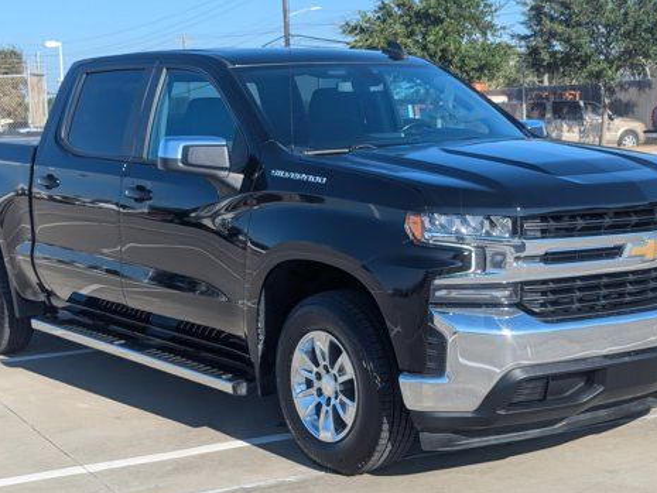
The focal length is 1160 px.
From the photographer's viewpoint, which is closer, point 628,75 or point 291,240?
point 291,240

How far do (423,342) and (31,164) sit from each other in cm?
355

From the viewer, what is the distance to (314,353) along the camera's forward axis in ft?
17.3

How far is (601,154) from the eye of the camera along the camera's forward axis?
5499 millimetres

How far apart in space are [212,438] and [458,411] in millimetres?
1716

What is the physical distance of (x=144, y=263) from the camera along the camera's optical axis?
6265mm

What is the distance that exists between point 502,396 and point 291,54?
260 centimetres

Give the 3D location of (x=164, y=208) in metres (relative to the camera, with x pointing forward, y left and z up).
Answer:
(6.04, 0.85, 0.20)

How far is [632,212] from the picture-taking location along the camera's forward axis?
494 centimetres

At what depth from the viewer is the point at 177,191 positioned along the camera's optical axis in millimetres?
5975

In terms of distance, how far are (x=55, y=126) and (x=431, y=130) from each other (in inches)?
99.7

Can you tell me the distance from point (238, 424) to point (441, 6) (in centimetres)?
3381

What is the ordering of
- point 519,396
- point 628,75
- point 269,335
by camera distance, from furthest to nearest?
point 628,75 > point 269,335 > point 519,396

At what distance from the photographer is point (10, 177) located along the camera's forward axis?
7.47 meters

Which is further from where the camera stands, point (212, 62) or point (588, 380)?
point (212, 62)

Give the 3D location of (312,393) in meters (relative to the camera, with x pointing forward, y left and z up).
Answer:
(5.28, 0.07, -0.67)

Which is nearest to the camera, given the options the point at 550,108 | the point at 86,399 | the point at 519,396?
the point at 519,396

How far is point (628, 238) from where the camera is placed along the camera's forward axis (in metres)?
4.90

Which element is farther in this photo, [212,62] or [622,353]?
[212,62]

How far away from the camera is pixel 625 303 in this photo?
16.3 feet

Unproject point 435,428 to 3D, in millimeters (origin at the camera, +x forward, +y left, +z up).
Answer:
(4760, -442, -750)

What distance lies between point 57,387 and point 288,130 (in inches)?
98.0

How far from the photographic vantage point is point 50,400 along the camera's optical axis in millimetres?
6830
